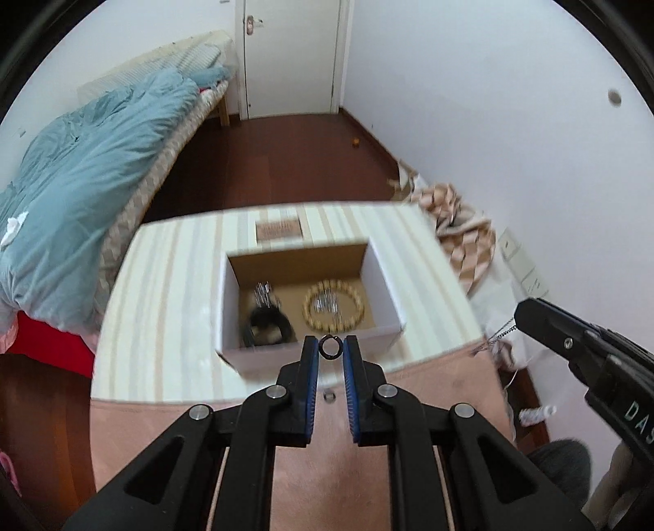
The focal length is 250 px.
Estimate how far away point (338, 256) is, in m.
0.309
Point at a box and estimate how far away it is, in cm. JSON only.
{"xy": [291, 271], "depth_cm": 31.4}
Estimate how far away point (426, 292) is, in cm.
34.4
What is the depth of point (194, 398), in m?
0.232
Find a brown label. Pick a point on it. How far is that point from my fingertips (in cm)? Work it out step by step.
Where the fingertips would meet: pixel (328, 342), depth: about 13.1 cm
Brown label: pixel (289, 227), depth: about 40.1 cm
Forward = object depth - fingertip depth = 40.1 - 13.1 = 27.0 cm
Right of the fingertips: about -6.4 cm
Down from the fingertips: about -11.6 cm
Distance = sqrt(forward^2 + right^2 + down^2) = sqrt(27.0^2 + (-6.4)^2 + (-11.6)^2) = 30.1 cm
